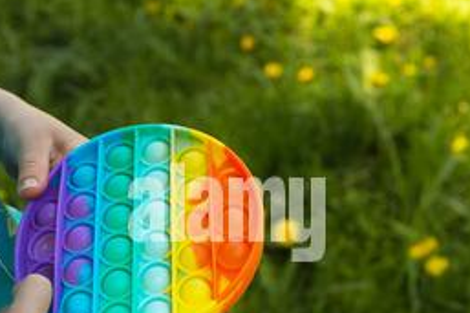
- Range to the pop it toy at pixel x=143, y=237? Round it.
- Approx. 0.80m.
